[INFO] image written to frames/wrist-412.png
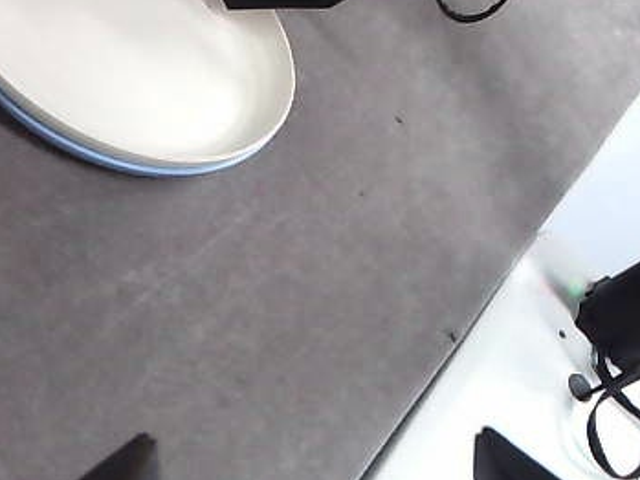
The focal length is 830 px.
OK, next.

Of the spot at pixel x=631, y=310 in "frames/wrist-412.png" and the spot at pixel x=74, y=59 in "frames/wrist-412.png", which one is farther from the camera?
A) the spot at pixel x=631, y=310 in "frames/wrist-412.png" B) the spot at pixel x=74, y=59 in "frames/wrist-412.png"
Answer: A) the spot at pixel x=631, y=310 in "frames/wrist-412.png"
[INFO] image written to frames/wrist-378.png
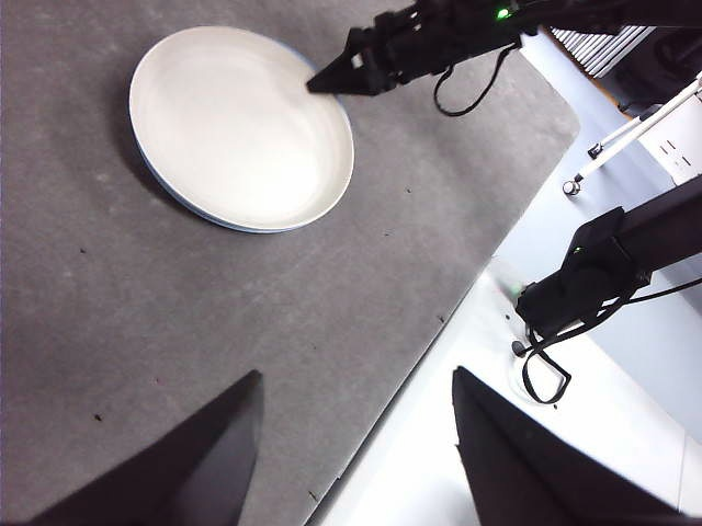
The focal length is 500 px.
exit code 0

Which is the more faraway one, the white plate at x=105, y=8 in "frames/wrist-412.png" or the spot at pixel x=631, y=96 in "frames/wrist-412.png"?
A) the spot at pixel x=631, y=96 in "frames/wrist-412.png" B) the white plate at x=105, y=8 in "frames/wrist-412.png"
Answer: A) the spot at pixel x=631, y=96 in "frames/wrist-412.png"
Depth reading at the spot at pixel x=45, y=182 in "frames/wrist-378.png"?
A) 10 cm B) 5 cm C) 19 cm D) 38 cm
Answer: D) 38 cm
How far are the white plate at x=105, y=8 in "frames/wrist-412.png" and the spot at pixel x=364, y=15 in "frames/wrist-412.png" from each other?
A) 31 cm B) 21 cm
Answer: B) 21 cm
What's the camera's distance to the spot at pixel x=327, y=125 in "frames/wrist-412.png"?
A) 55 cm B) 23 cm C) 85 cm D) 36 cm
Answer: A) 55 cm
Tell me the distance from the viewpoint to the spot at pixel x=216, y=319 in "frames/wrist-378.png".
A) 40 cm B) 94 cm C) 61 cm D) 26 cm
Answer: A) 40 cm
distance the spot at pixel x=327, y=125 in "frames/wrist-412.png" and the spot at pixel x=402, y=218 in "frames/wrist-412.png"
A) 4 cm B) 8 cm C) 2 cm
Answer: B) 8 cm
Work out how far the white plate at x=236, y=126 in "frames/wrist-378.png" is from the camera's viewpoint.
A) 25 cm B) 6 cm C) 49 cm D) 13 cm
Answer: C) 49 cm
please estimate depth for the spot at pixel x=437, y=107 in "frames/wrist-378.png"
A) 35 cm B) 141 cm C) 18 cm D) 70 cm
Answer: D) 70 cm
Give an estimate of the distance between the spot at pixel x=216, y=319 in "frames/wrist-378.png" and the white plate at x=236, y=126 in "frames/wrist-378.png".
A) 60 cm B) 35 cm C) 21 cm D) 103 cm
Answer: C) 21 cm
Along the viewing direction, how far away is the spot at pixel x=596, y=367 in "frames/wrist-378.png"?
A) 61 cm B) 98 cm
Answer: A) 61 cm
